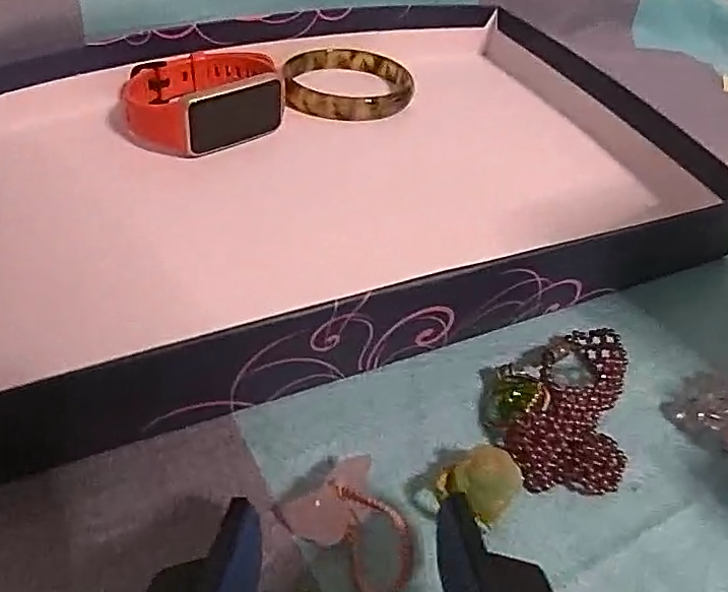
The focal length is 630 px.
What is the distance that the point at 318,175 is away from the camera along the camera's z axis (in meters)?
0.23

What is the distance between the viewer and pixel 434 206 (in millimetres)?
222

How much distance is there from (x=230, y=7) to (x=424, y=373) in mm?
257

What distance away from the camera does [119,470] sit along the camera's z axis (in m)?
0.14

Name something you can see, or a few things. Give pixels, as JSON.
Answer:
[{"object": "pale green charm", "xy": [481, 486]}]

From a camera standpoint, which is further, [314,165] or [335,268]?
[314,165]

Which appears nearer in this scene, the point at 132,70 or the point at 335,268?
the point at 335,268

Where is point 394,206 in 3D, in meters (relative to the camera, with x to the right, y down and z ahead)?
(0.011, -0.032, 0.219)

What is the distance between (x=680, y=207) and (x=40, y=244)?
251 millimetres

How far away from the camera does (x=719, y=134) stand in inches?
12.48

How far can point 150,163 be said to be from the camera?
0.22 meters

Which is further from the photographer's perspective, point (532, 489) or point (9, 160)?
point (9, 160)

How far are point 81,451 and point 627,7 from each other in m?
0.51

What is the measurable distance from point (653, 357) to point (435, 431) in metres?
0.08

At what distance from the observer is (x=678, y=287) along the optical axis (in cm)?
20.8

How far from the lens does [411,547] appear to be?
13.1 cm

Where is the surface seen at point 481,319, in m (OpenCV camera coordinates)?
(0.033, 0.006, 0.172)

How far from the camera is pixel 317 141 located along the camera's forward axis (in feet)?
0.81
